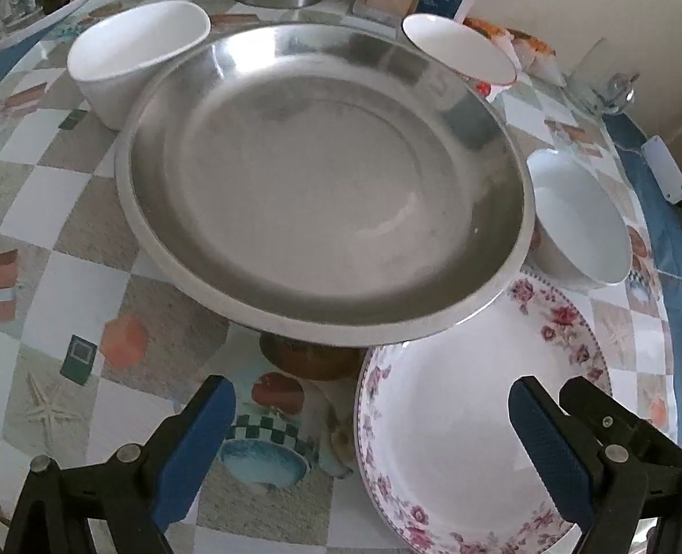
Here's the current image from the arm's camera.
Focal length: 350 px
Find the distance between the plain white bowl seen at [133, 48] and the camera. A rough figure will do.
That's 9 in.
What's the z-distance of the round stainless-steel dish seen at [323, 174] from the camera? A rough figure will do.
About 8 in from the camera.
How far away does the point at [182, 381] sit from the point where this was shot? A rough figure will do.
Estimated at 6 in.
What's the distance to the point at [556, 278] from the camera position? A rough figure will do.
The depth is 8 in.
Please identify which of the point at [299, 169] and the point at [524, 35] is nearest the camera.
The point at [299, 169] sits closer.
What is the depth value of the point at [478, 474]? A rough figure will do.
Somewhere near 7 in.
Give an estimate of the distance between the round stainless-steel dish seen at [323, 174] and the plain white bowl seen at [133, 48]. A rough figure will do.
Somewhere around 9 in.
